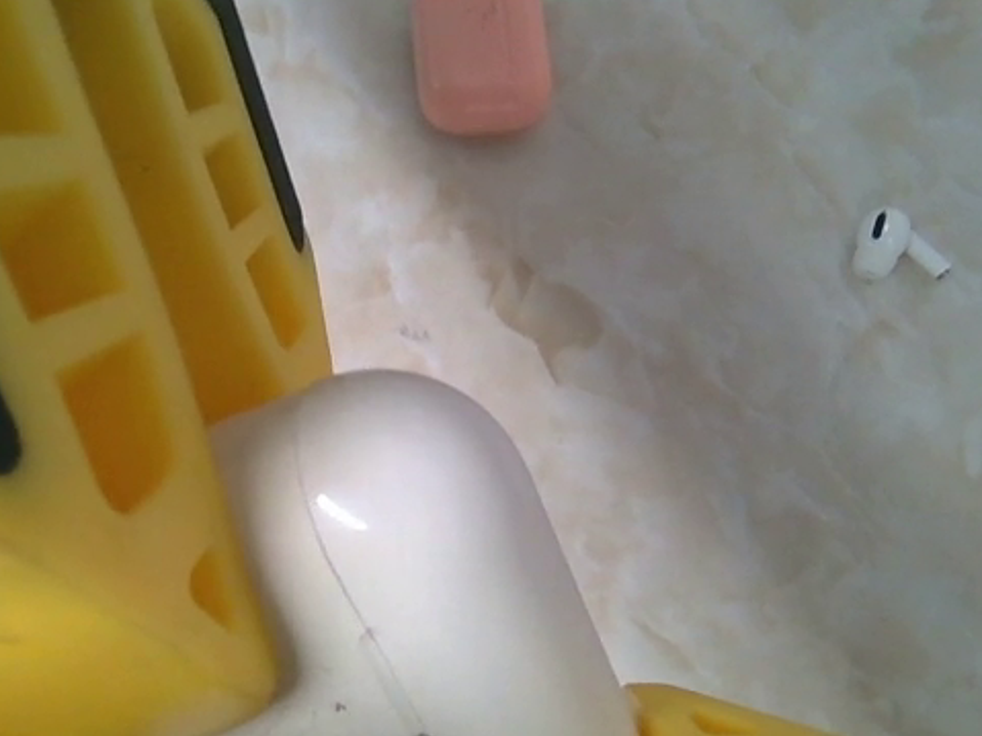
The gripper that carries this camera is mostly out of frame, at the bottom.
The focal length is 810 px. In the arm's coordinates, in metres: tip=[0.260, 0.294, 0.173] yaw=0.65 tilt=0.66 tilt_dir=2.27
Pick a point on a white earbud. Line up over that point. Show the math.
White earbud: at (886, 236)
Where the gripper would land: (397, 725)
Offset right in the image ~ 0.156 m
Offset up in the image ~ 0.125 m
Image right, in the arm's axes = (cos(yaw), sin(yaw)) = (cos(0.65), sin(0.65)) = (0.796, 0.605)
Image up, in the arm's axes = (-sin(yaw), cos(yaw)) = (-0.605, 0.796)
Move = offset right * image right + offset up * image up = 0.156 * (0.796, 0.605) + 0.125 * (-0.605, 0.796) = (0.049, 0.194) m
Goal = tip + move = (0.260, 0.294) + (0.049, 0.194) = (0.309, 0.488) m
Length of the move = sqrt(0.049**2 + 0.194**2) = 0.200 m
Lined up before moving (within 0.02 m)? 0.200 >= 0.02, so no
